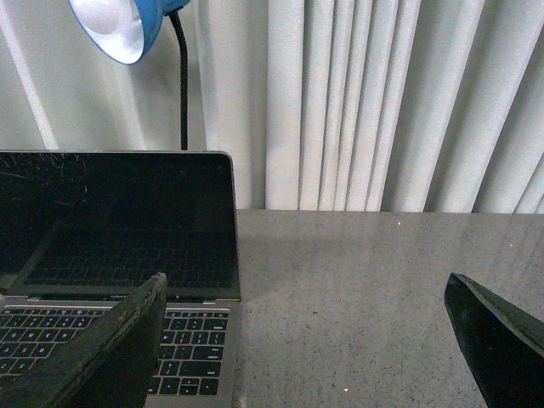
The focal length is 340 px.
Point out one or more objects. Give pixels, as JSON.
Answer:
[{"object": "laptop", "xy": [120, 246]}]

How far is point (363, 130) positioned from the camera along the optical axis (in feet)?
1.793

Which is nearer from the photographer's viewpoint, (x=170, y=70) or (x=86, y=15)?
(x=86, y=15)

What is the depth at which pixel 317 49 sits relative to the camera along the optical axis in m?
0.472

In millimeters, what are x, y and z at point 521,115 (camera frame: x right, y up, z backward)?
(408, 153, -549)

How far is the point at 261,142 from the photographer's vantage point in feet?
1.967

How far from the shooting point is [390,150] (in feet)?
1.852

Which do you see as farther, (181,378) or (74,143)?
(74,143)

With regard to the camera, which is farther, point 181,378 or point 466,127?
point 466,127

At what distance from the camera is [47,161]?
29.7 centimetres

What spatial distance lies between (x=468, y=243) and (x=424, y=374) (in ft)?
0.934

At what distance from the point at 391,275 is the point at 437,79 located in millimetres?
306

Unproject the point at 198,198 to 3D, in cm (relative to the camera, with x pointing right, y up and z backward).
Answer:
(-7.1, 0.9, -32.4)

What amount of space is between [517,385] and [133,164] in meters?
0.297

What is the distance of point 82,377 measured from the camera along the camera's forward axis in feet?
0.203

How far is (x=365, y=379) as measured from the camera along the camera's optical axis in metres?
0.347

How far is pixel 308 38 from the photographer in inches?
18.46

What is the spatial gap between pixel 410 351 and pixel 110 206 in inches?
14.00
